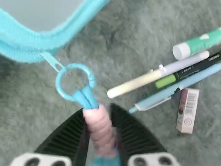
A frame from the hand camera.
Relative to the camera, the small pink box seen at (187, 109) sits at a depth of eight inches.
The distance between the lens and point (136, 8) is eight inches.
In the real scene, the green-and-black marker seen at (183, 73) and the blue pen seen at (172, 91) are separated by one inch, point to point.
